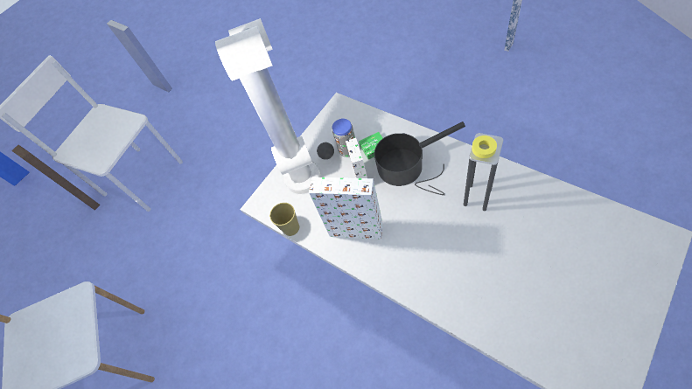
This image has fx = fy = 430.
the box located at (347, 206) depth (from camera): 1.29m
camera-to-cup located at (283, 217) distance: 1.53m
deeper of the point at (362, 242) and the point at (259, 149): the point at (259, 149)
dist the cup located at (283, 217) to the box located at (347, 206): 0.33m
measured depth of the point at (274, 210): 1.48m
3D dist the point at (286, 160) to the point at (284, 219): 0.22m
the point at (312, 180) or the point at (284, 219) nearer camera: the point at (312, 180)
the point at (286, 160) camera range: 1.47m
